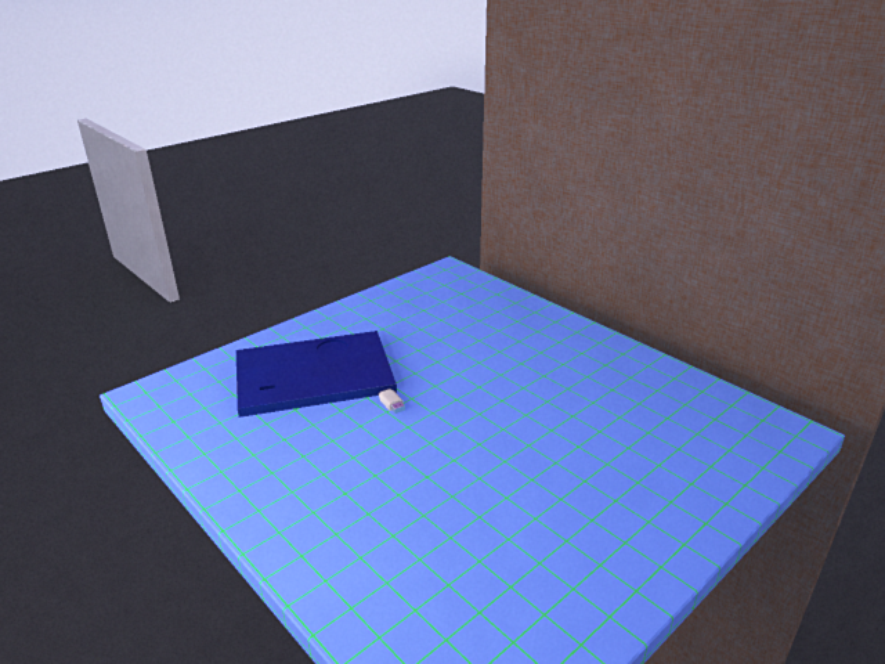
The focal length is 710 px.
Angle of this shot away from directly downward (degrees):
59°
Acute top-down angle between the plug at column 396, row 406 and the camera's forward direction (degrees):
31°
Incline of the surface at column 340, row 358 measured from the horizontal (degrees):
5°
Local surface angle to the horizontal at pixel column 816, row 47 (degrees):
90°
